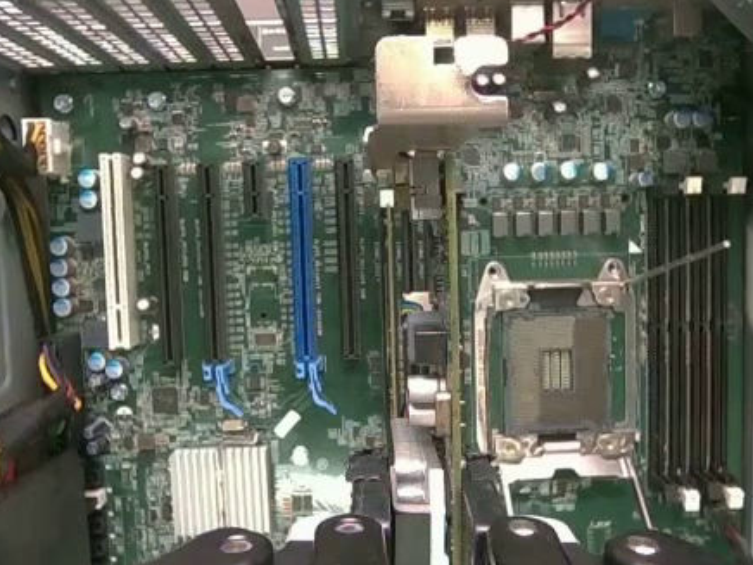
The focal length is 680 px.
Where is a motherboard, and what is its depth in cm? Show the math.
Position in the image: (261, 298)
Endpoints: (54, 309), (739, 274)
Size in the image = sqrt((739 - 54)^2 + (309 - 274)^2) = 686 px
True size: about 31.6 cm
Depth = focal length * true size / size in the image = 680 * 31.6 / 686 = 31.3 cm
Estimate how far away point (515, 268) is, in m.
0.314
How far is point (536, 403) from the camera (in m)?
0.316
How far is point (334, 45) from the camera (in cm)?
27.8
